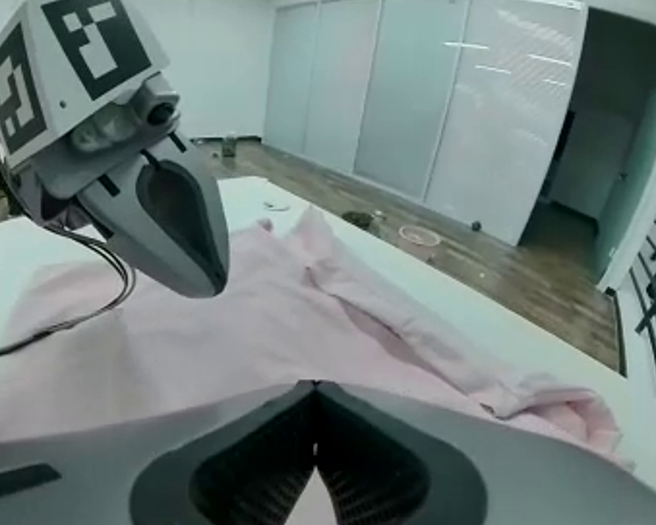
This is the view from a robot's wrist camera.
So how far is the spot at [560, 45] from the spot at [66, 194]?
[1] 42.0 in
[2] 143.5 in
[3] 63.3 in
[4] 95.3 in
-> [2]
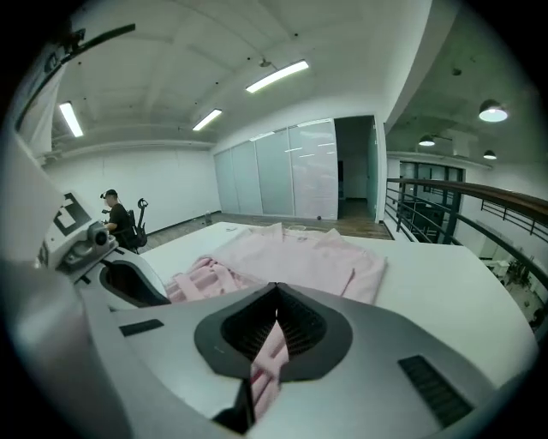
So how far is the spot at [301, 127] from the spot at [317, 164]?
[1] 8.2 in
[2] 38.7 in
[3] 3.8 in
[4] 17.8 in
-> [2]
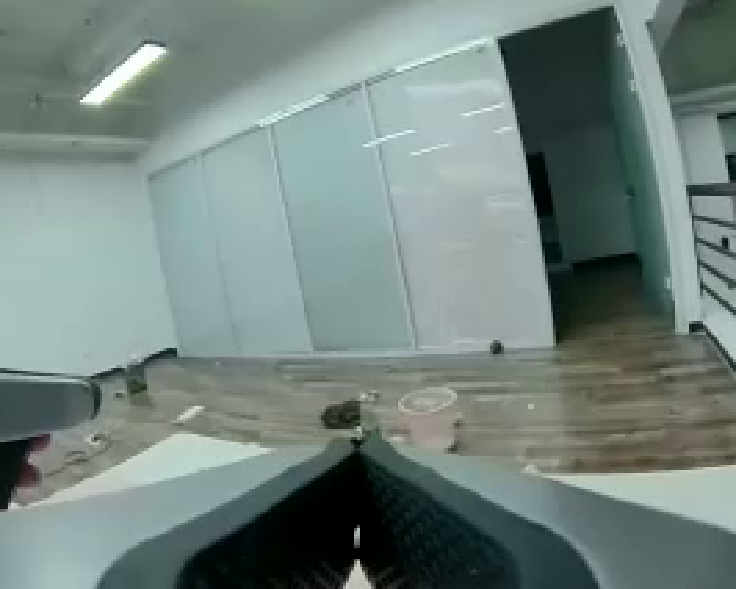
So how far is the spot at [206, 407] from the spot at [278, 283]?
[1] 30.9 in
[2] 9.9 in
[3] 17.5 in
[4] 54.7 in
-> [4]
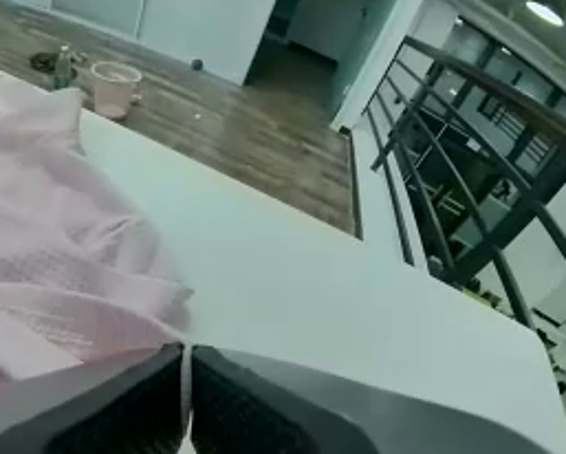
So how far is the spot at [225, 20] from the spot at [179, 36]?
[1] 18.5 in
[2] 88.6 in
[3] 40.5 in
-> [1]
